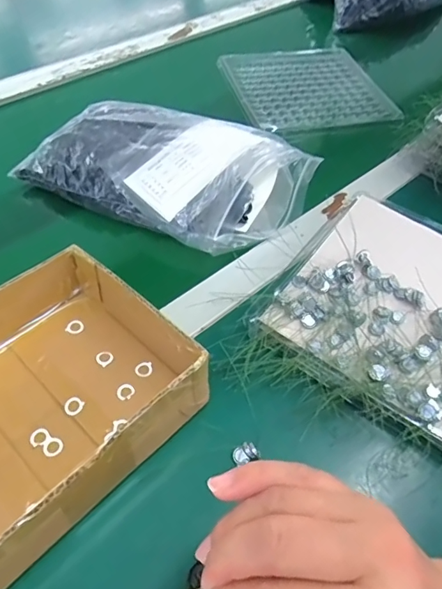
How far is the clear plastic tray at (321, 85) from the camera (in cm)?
68.7
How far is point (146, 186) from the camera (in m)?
0.465
